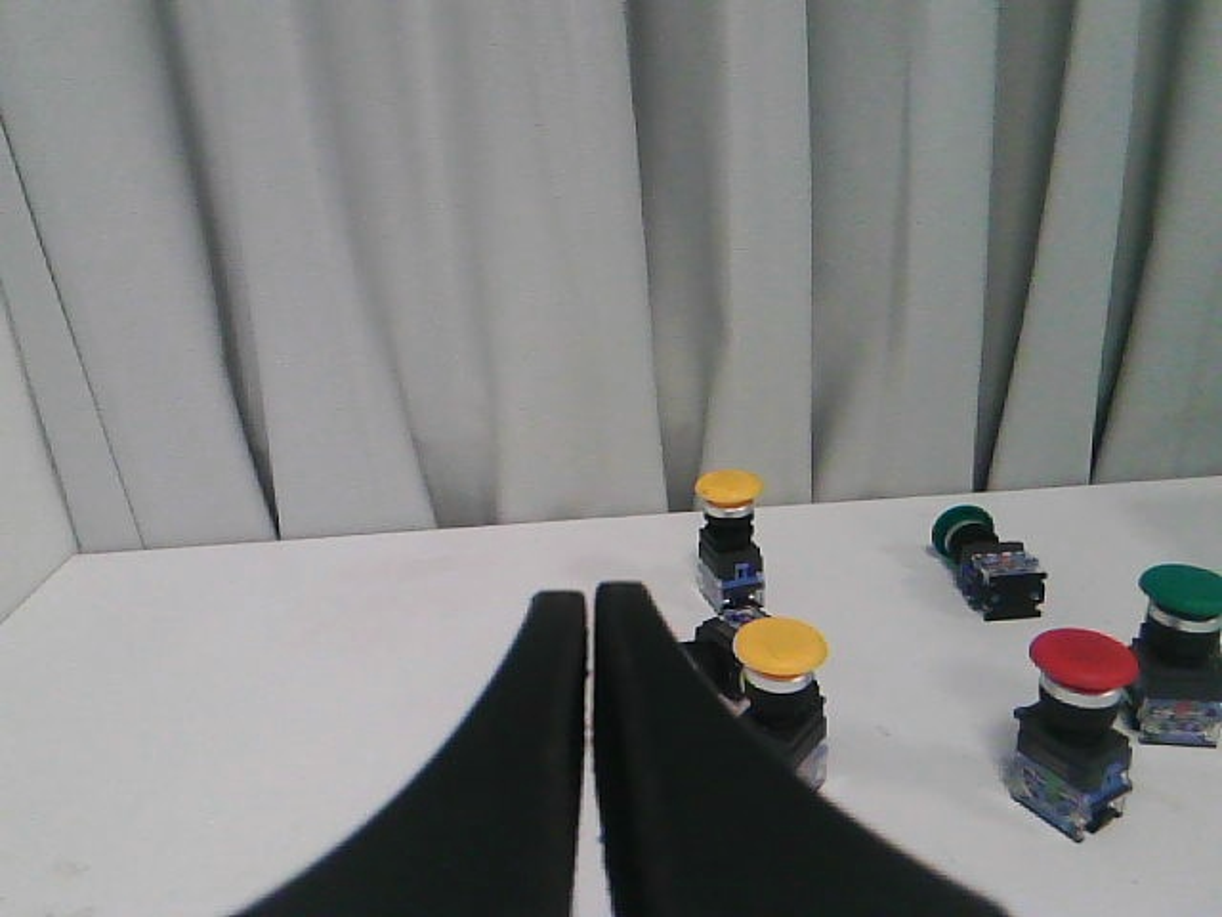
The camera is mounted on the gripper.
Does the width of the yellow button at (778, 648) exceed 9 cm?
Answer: no
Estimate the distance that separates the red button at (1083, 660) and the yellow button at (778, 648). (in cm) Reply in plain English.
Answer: Taking depth into account, the red button at (1083, 660) and the yellow button at (778, 648) are 11.5 cm apart.
